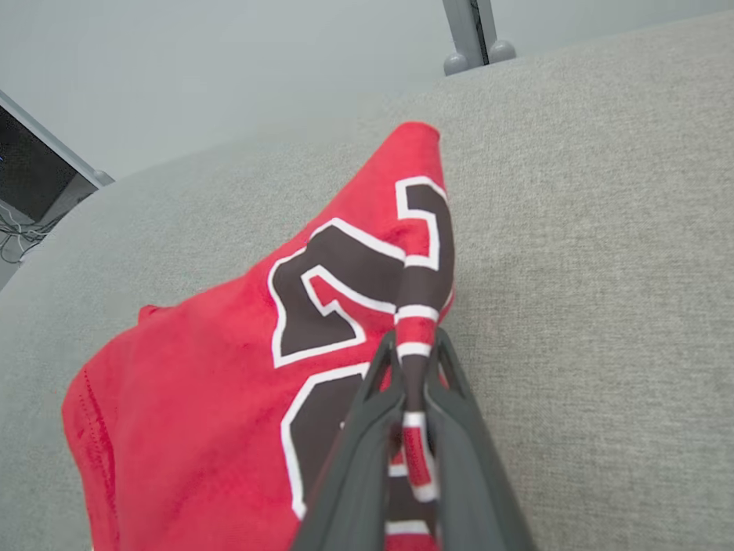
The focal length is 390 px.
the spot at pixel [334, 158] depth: 0.309 m
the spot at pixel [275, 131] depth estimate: 0.418 m
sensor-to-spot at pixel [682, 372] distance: 0.119 m
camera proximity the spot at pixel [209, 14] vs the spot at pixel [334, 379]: the spot at pixel [334, 379]
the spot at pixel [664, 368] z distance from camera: 0.122 m
